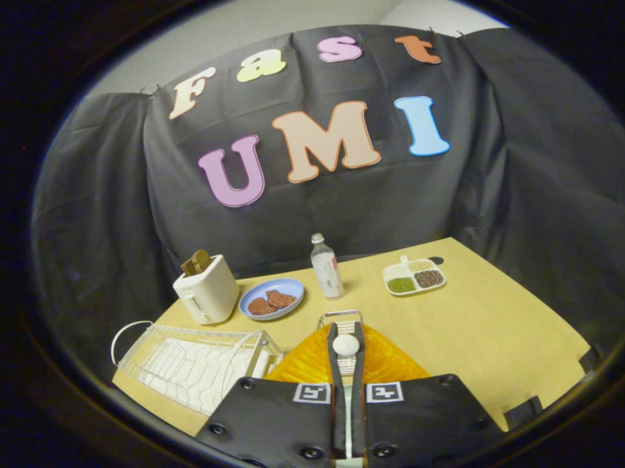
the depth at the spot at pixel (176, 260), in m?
roughly 0.989m
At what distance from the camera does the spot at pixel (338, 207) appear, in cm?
roughly 80.7cm
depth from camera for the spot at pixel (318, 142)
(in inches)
roughly 29.4in
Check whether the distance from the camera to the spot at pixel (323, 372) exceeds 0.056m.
yes
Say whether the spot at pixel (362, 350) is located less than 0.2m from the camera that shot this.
yes
